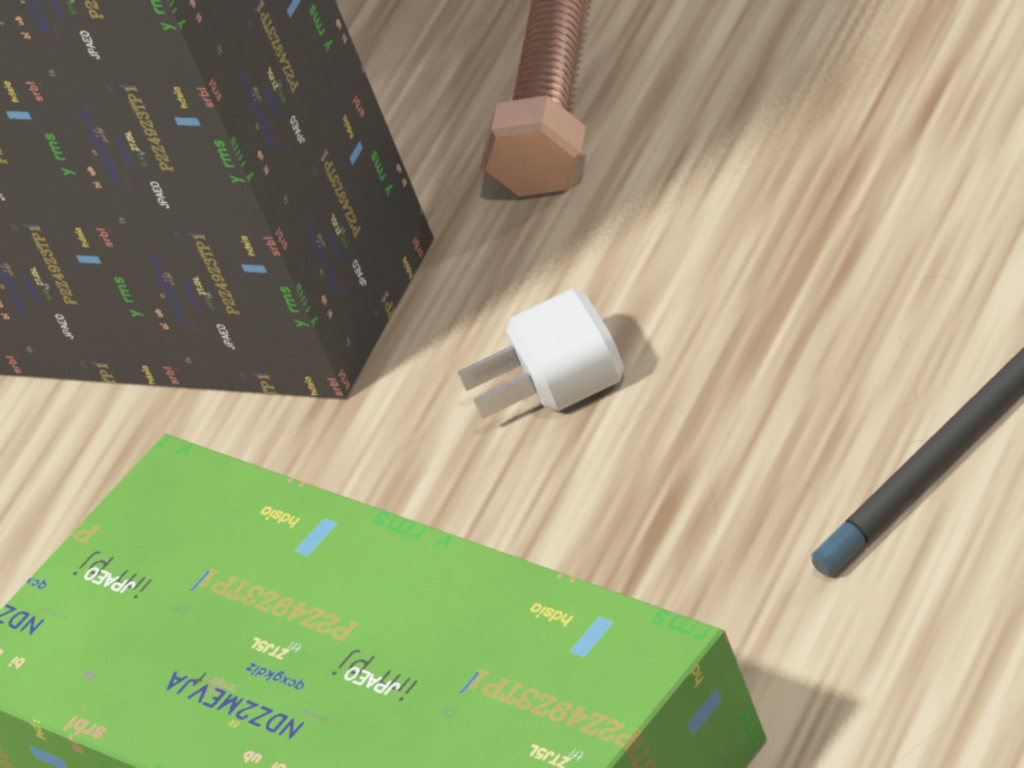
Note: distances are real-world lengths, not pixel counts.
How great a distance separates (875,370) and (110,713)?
0.214 metres

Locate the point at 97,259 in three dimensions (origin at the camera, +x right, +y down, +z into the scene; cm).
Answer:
(-10.9, -3.3, 117.5)

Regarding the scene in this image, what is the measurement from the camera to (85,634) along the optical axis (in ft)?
3.552

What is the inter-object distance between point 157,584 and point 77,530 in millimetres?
34

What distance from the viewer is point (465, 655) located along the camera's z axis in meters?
1.038

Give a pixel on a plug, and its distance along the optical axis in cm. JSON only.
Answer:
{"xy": [549, 357], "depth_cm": 114.0}

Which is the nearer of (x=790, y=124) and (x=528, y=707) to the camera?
(x=528, y=707)

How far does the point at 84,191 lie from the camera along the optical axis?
1156 mm

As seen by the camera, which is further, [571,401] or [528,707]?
[571,401]

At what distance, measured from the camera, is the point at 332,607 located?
1063 millimetres

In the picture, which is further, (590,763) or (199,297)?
(199,297)

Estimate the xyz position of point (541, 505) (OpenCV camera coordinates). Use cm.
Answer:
(0.7, 3.1, 112.7)

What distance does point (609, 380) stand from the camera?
1.146 metres

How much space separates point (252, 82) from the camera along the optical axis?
1.127 meters

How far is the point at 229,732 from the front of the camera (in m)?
1.043

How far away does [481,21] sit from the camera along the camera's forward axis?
1.282 meters

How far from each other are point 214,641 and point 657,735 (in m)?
0.120

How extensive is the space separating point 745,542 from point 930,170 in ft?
0.444
